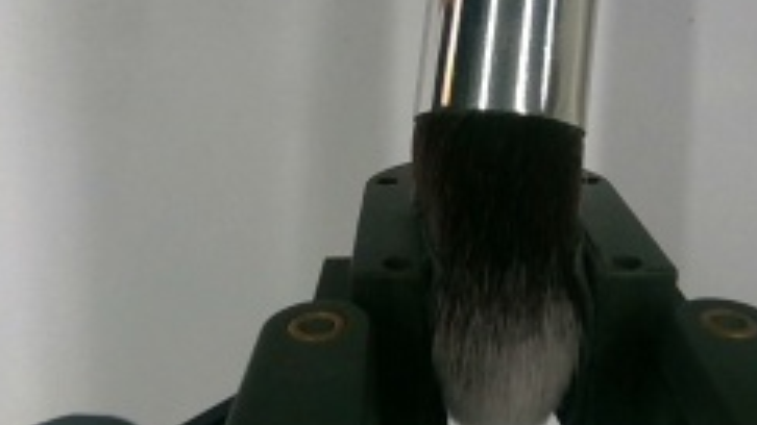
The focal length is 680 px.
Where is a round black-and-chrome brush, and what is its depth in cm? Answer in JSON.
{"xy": [502, 101], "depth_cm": 8.4}
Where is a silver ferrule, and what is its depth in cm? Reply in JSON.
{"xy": [505, 51], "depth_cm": 8.3}
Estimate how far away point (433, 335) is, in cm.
8.7
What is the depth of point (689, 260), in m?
0.182
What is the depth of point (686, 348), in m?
0.075
